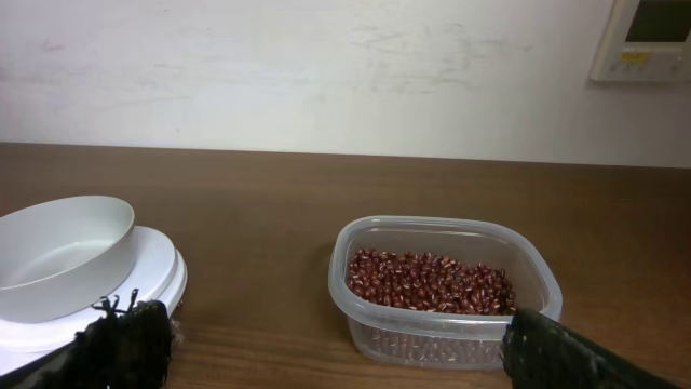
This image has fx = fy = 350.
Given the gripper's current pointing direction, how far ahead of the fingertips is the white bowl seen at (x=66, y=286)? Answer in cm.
11.9 cm

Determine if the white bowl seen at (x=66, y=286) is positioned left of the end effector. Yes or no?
yes

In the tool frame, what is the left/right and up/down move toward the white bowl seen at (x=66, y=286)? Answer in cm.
19.3 cm left; 8.8 cm down

